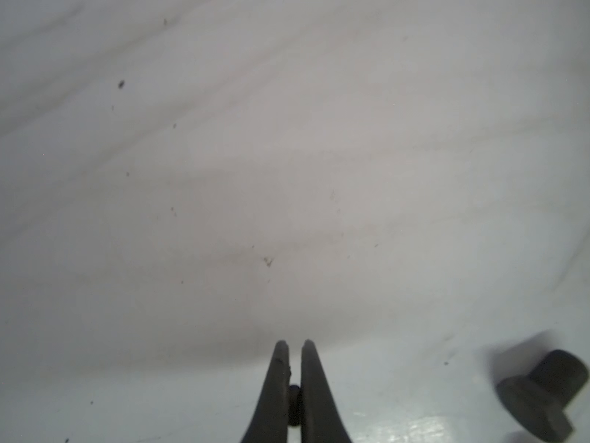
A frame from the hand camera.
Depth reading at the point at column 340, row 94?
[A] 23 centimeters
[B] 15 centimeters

B

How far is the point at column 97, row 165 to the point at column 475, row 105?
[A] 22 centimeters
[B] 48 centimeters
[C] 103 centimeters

A

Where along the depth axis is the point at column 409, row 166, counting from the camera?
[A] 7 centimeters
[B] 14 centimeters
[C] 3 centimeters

B

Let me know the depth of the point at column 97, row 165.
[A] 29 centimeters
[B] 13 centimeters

B

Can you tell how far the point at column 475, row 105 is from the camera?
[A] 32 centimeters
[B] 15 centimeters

B

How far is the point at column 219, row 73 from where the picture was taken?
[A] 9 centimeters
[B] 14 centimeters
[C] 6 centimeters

B

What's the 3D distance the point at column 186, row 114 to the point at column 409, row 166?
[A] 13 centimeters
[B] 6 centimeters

A

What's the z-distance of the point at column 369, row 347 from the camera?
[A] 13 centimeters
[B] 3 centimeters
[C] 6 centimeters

A

